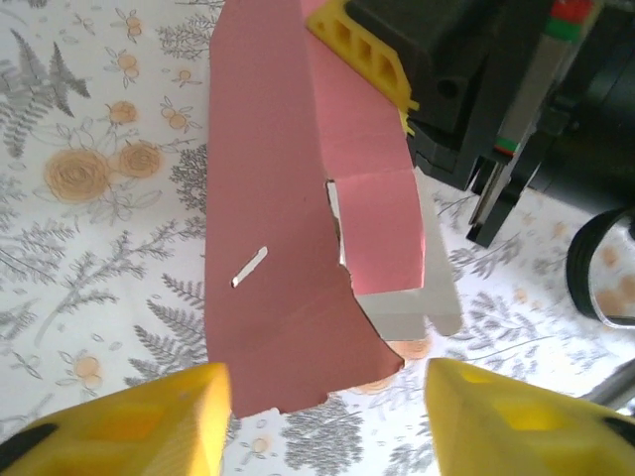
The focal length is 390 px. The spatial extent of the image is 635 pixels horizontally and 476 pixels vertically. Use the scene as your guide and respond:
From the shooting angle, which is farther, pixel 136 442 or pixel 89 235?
pixel 89 235

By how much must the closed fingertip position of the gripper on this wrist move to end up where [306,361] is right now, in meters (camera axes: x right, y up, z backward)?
(-0.007, -0.007, -0.037)

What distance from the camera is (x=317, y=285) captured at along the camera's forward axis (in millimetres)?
118

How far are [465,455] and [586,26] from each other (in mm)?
86

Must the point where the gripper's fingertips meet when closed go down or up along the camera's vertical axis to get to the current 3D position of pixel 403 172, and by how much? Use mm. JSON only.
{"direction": "up", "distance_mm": 54}

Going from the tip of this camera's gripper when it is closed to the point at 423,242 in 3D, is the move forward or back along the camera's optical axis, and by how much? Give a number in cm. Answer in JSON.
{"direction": "forward", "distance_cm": 1.8}

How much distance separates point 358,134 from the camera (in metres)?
0.122

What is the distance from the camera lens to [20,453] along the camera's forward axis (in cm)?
5.8

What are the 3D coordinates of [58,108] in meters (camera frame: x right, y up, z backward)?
(-0.188, 0.093, -0.274)

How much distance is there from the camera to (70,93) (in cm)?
27.9

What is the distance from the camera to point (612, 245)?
1.322 ft

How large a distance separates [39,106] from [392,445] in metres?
0.353

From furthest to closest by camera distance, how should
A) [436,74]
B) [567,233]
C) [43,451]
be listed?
[567,233]
[436,74]
[43,451]

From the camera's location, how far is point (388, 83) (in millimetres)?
123

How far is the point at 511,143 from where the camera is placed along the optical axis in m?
0.103

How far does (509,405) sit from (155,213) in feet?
0.855

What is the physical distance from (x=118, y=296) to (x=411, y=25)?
0.240 m

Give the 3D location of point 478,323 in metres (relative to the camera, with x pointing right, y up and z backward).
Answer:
(0.136, -0.073, -0.331)

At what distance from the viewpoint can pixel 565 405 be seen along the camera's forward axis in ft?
0.222

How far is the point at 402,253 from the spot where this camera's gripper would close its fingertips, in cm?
4.0

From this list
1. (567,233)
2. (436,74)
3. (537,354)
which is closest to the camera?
(436,74)

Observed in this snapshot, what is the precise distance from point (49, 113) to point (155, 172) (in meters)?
0.082

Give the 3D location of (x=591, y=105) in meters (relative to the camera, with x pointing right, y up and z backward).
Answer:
(0.065, 0.032, -0.092)

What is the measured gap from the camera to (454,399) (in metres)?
0.075

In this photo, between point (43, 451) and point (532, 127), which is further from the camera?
point (532, 127)

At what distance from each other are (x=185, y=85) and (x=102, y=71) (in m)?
0.059

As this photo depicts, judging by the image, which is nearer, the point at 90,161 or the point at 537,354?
the point at 90,161
